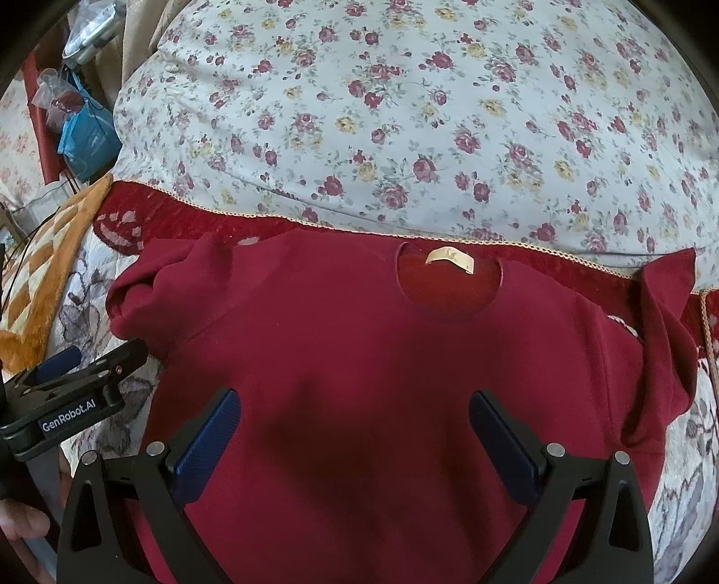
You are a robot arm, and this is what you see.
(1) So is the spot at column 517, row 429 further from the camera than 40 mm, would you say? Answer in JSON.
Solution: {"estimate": true}
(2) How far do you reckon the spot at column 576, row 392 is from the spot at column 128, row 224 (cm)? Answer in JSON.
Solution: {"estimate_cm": 56.8}
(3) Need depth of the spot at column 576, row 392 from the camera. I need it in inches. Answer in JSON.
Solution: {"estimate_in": 5.7}
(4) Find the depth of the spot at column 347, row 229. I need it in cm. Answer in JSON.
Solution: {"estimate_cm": 34.0}
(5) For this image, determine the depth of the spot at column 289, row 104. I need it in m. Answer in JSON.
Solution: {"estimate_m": 0.287}
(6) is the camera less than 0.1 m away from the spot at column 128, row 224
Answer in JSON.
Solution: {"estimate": false}
